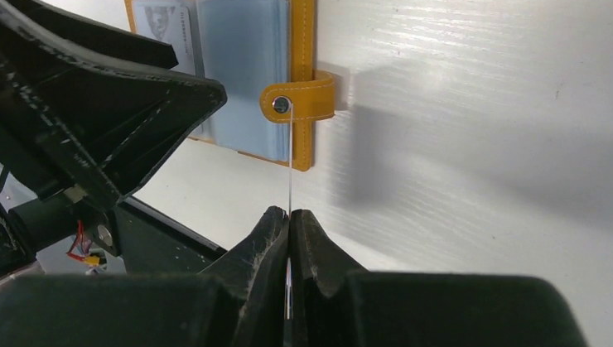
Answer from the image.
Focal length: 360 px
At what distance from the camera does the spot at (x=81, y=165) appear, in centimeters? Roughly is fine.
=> approx. 15 cm
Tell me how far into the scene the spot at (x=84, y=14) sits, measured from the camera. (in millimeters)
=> approx. 300 mm
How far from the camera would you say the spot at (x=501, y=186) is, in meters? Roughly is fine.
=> approx. 0.17 m
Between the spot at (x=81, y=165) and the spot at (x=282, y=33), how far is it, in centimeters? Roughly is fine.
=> approx. 12 cm
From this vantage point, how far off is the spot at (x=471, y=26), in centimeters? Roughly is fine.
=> approx. 15 cm
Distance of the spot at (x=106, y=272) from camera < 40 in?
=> yes
